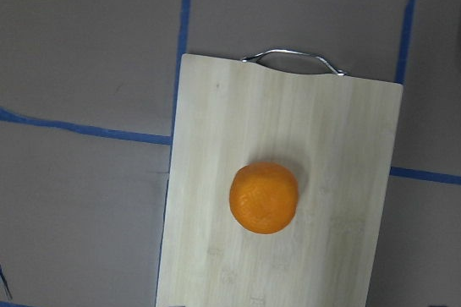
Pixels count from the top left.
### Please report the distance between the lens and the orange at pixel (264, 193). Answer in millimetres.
371 millimetres

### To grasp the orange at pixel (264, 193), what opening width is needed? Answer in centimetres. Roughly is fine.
6 centimetres

